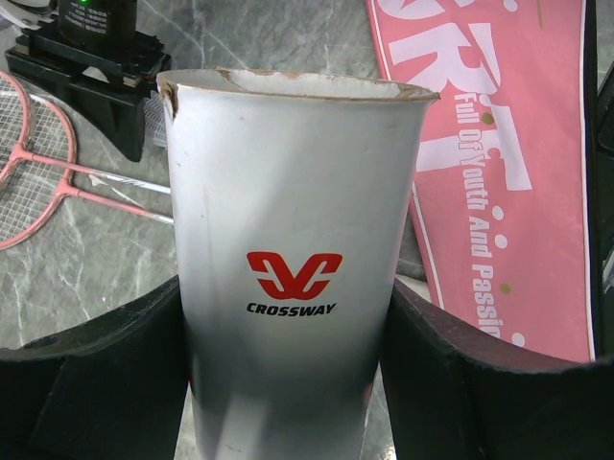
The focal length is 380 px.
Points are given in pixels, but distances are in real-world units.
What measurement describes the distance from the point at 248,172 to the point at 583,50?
1.362 feet

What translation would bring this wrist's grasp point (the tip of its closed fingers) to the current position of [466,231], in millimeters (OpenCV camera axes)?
(135, -18, 152)

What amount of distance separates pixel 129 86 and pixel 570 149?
0.387 metres

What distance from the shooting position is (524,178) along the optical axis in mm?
322

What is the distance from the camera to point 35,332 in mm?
388

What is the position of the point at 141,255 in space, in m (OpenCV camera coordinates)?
(-0.170, 0.024, 0.388)

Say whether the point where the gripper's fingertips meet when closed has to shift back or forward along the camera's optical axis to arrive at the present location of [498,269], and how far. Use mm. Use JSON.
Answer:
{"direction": "forward", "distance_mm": 144}

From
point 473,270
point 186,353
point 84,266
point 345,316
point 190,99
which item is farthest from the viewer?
point 84,266

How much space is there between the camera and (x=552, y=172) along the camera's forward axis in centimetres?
32.2

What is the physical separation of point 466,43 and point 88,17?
326mm

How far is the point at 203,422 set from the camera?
0.113 meters

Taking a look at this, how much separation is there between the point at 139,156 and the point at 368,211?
1.141 ft

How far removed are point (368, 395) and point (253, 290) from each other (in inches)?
2.43

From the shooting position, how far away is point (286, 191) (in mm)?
74

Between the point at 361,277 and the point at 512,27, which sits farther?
the point at 512,27

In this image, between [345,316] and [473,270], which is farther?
[473,270]

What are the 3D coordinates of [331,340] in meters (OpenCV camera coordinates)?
(0.006, 0.027, 0.093)

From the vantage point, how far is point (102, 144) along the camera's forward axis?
0.430m

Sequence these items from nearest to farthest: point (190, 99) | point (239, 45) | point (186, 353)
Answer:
point (190, 99) < point (186, 353) < point (239, 45)

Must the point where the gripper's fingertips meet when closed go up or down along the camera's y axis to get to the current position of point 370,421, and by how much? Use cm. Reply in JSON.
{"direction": "down", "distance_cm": 14.2}

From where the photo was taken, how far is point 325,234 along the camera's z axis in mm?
79

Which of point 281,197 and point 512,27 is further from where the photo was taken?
point 512,27

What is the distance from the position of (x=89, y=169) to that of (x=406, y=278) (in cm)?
36.0

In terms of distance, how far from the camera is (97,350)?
0.070 meters

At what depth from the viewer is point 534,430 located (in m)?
0.049

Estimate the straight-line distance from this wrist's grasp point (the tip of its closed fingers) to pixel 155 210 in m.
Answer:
0.294

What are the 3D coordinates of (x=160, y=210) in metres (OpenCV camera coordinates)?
(-0.153, -0.023, 0.396)
